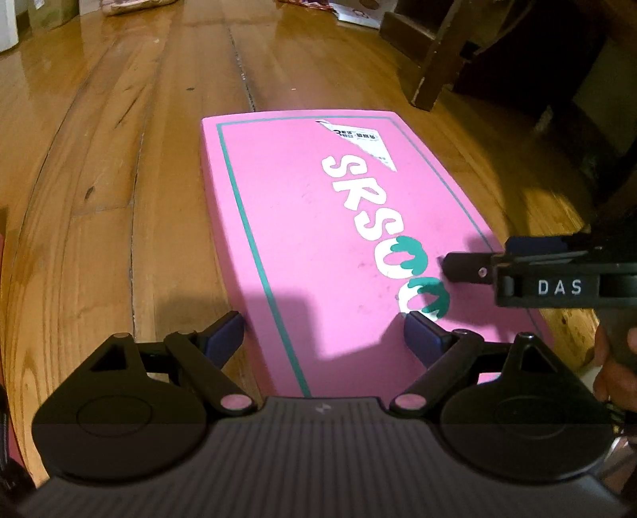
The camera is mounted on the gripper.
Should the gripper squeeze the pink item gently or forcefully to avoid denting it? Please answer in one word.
Gently
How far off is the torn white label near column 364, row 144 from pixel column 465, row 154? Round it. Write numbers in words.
twenty-two centimetres
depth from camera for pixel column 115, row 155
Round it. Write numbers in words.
twenty-four centimetres
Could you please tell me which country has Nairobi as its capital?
Kenya
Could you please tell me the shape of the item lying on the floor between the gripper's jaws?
Rectangular, like a flat box
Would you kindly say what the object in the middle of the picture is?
It is a pink box with white lettering and a green border line.
